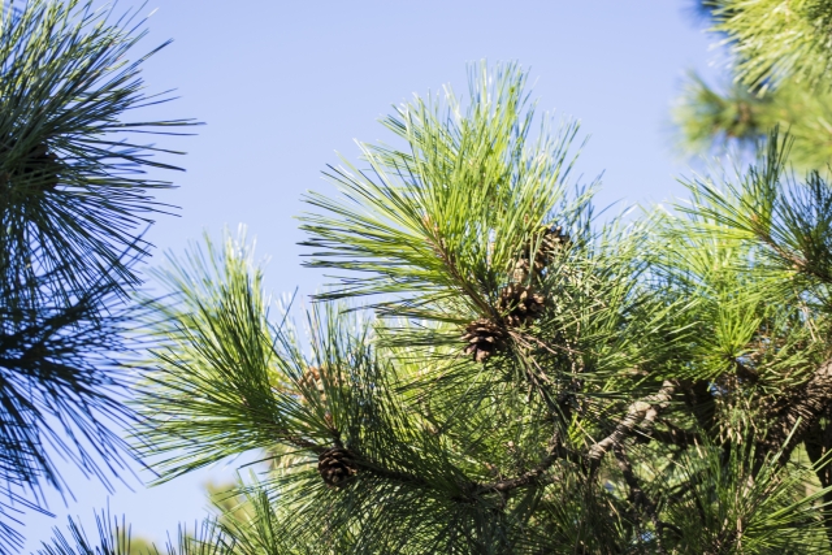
<question>Could you tell me the width of the pine cone at (520, 304)?</question>
<answer>~0.05 m</answer>
<question>Measure longest side of the cluster of pine cones at (516, 295).</question>
<answer>~0.15 m</answer>
<question>The small pine cone at (544, 250) — real length?</question>
<answer>~0.07 m</answer>
<question>Depth estimate for the pine cone at (520, 304), please.</question>
<answer>~1.41 m</answer>
<question>The cluster of pine cones at (516, 295) — depth?</question>
<answer>~1.42 m</answer>
